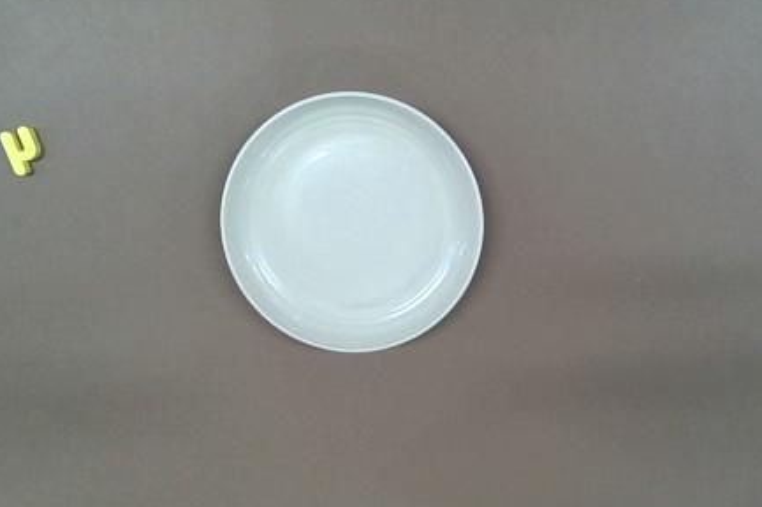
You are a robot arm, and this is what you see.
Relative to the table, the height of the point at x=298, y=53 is 0.0 cm.
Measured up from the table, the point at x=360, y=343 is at 1.7 cm.
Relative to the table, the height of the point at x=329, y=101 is 1.7 cm.
